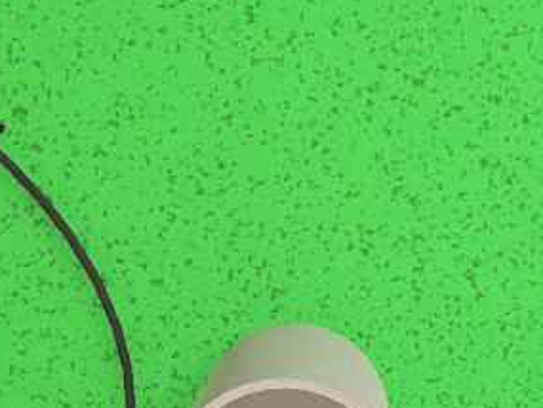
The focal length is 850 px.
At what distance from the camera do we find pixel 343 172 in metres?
0.321

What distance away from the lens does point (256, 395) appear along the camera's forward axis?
1.070 feet

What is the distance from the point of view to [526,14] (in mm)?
312

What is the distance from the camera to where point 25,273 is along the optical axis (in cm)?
33.2

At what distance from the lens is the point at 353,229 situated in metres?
0.323

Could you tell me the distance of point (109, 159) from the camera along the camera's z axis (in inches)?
12.87
